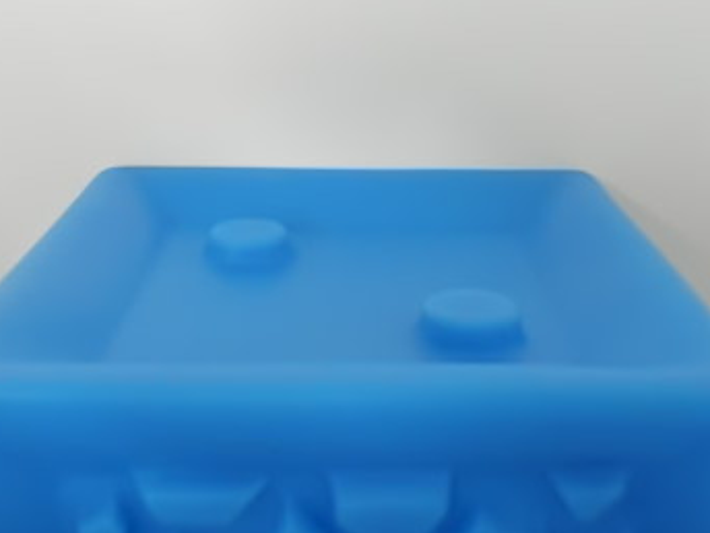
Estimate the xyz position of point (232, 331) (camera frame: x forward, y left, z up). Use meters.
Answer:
(0.077, 0.009, -0.005)

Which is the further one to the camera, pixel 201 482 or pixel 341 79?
pixel 341 79

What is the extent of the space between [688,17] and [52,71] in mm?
66

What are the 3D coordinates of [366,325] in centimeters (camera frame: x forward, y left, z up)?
(7.8, -0.1, -0.4)

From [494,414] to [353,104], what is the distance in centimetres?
5.1

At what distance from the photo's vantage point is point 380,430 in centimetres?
6.6

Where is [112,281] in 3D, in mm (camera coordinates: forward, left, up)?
(83, 19, -1)

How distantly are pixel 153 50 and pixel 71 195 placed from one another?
18 millimetres

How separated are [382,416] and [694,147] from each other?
60 millimetres

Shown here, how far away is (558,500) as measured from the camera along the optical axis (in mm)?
68

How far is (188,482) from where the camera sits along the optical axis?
6.7 cm

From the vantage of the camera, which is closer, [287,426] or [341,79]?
[287,426]

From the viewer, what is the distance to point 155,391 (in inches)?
2.58

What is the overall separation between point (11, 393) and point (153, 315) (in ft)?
0.050

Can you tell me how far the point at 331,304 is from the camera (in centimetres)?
8.3

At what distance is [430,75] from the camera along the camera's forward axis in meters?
0.108

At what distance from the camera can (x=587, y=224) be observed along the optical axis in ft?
0.322

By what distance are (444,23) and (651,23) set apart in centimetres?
2.1

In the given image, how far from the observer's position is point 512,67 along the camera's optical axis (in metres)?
0.108

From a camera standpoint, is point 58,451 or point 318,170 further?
point 318,170

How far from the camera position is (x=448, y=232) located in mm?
102
